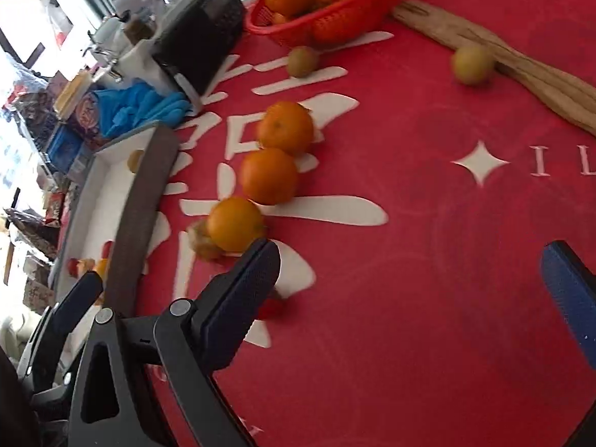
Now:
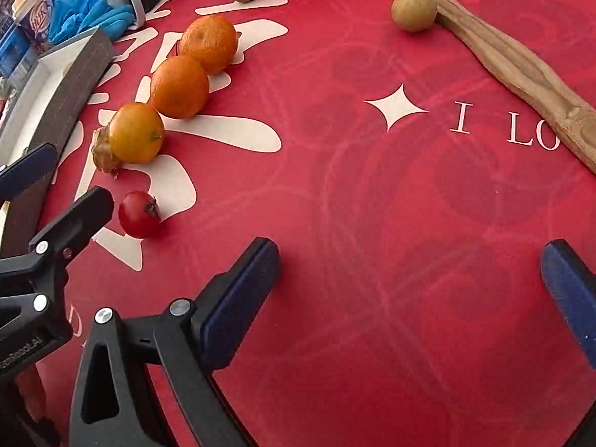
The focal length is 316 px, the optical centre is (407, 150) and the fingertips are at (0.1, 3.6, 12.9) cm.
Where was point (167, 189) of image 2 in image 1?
[282, 271]
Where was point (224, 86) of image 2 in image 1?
[312, 167]
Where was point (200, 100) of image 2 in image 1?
[293, 184]
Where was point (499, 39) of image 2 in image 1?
[554, 76]
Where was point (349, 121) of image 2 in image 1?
[443, 184]
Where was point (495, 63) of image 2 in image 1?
[556, 101]
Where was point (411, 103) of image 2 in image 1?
[493, 156]
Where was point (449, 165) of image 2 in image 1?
[538, 207]
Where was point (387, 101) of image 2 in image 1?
[471, 158]
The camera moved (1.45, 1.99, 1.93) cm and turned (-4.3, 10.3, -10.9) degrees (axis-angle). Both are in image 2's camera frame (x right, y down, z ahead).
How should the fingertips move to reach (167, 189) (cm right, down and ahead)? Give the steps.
In image 1: (282, 271)
Lens distortion: too large to triangulate
Depth ≈ 12.7 cm
Right of the camera ≈ -12.4 cm
Down from the camera ≈ 2.0 cm
Offset = (right, down, depth) - fingertips = (-12.4, 2.0, 12.7) - (0.1, 3.6, 12.9) = (-12.5, -1.6, -0.2) cm
Would the fingertips close on that exact spot? no
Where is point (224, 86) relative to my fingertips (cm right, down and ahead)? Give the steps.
In image 1: (312, 167)
Lens distortion: too large to triangulate
Depth ≈ 16.2 cm
Right of the camera ≈ -10.9 cm
Down from the camera ≈ -3.8 cm
Offset = (right, down, depth) - fingertips = (-10.9, -3.8, 16.2) - (0.1, 3.6, 12.9) = (-11.0, -7.4, 3.3) cm
Would the fingertips close on that exact spot? no
